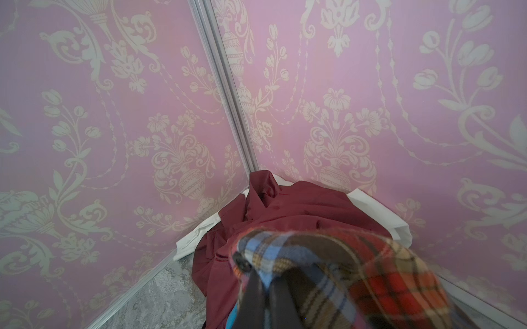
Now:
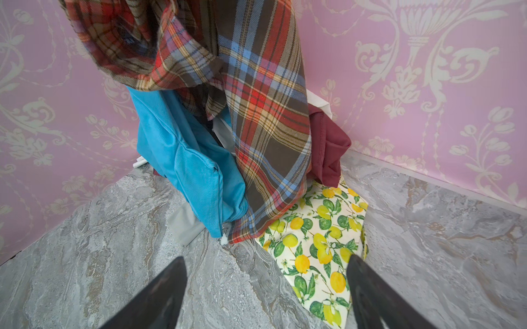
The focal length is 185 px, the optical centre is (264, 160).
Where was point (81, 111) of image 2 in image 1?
[130, 205]
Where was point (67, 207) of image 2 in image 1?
[104, 300]
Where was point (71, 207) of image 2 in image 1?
[108, 300]
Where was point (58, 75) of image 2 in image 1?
[115, 176]
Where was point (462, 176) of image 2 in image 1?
out of view
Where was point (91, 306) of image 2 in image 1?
out of view
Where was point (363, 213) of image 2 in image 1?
out of view
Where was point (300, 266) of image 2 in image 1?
out of view
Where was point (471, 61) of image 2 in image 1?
out of view
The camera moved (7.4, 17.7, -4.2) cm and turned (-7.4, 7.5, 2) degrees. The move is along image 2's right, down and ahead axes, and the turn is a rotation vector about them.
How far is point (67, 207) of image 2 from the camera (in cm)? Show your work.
Match in image 1: (104, 300)
Lens distortion: small, but non-square pixels can throw off triangulation
Depth by eye: about 51.1 cm
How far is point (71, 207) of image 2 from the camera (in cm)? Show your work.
Match in image 1: (108, 300)
Lens distortion: small, but non-square pixels can throw off triangulation
Depth by eye: about 51.9 cm
